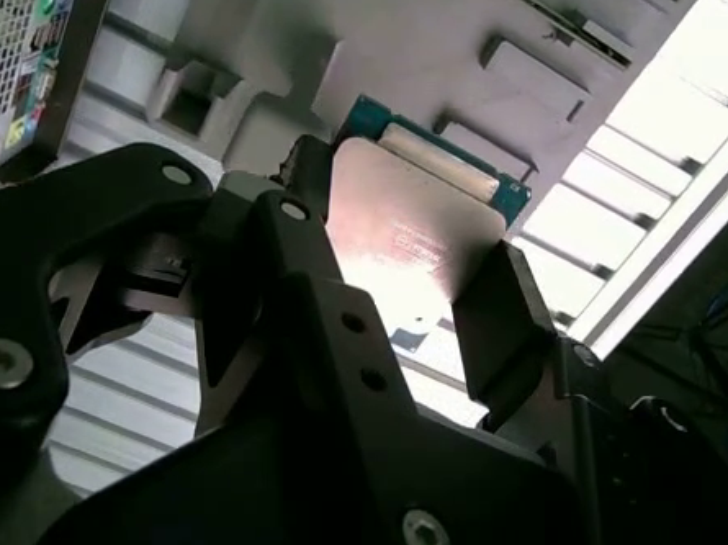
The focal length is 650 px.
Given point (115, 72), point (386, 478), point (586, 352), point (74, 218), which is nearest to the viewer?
point (386, 478)

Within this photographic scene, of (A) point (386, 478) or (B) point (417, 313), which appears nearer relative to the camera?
(A) point (386, 478)

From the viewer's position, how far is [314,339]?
3.27 inches

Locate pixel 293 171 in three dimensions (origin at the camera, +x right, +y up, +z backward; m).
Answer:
(-0.015, 0.021, -0.136)

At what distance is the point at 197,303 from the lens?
11.2 centimetres

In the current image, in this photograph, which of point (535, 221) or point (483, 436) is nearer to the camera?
point (483, 436)

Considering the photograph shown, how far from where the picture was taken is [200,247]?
10.7 cm

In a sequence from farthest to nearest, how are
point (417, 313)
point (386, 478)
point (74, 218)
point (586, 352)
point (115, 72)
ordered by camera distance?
point (115, 72), point (417, 313), point (586, 352), point (74, 218), point (386, 478)

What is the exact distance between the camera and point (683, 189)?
37.0cm

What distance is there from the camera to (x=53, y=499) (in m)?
0.07

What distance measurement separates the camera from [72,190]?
9.3 centimetres

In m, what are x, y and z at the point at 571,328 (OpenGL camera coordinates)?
(0.134, -0.036, -0.419)

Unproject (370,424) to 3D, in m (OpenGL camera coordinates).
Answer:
(0.001, -0.017, -0.073)

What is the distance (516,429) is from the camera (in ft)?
0.38

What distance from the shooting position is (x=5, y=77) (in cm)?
28.1

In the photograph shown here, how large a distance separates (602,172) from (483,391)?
265 millimetres

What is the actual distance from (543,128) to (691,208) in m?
0.11

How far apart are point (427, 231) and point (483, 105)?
0.690 ft

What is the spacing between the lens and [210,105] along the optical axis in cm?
33.3

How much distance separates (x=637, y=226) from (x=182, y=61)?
27.4 cm
